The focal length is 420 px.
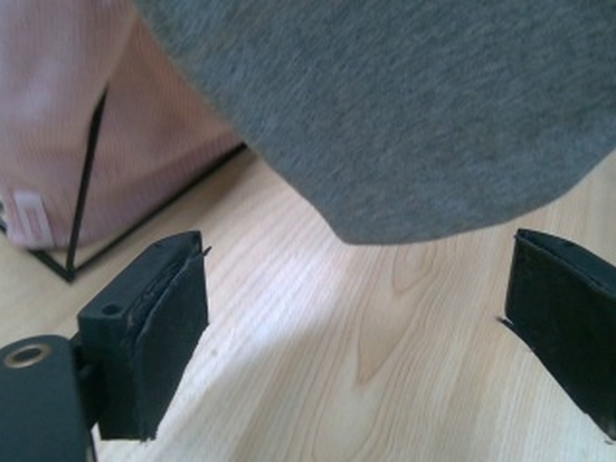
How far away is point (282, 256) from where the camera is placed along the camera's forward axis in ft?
0.764

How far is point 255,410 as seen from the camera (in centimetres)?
17.8

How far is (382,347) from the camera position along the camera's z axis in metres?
0.206

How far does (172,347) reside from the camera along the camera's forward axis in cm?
8.0

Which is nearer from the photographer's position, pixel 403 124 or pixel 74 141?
pixel 403 124

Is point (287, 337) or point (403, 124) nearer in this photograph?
point (403, 124)

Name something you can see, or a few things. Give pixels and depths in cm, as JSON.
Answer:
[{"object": "folded pink cloth", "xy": [49, 135], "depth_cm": 15.9}]

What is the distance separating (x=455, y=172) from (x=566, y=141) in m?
0.028

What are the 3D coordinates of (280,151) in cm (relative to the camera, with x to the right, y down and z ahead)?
(-0.8, -2.2, 11.6)

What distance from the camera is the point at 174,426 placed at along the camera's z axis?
17.0 centimetres

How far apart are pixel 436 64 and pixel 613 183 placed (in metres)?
0.311

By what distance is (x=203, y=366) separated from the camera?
0.187 metres

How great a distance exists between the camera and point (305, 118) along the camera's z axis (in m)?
0.110

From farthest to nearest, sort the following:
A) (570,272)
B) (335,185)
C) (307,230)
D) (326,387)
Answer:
1. (307,230)
2. (326,387)
3. (335,185)
4. (570,272)

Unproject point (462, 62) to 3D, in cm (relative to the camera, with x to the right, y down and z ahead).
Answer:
(3.6, -3.9, 9.6)

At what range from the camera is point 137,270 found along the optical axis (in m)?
0.078

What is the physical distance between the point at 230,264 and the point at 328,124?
0.131 metres
